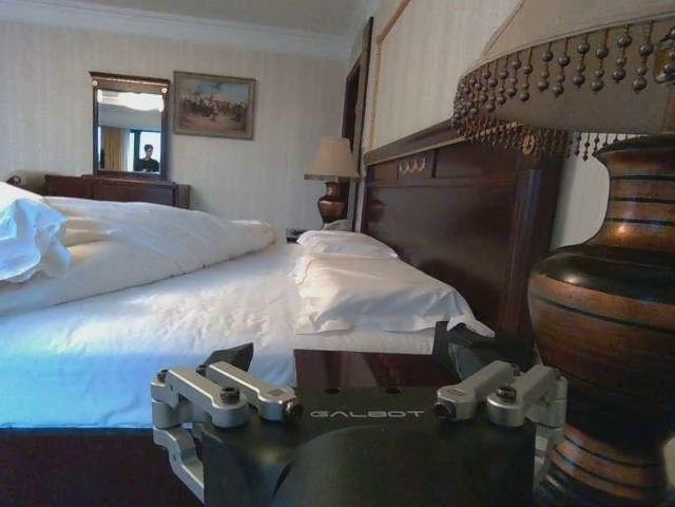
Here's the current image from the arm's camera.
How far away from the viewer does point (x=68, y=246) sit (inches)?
45.9 inches.
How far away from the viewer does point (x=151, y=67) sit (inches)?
160.2 inches.
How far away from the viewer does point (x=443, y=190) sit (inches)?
57.5 inches.
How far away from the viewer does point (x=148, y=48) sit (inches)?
159.0 inches.
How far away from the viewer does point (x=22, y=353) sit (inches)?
33.6 inches.
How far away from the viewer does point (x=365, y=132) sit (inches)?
122.7 inches.
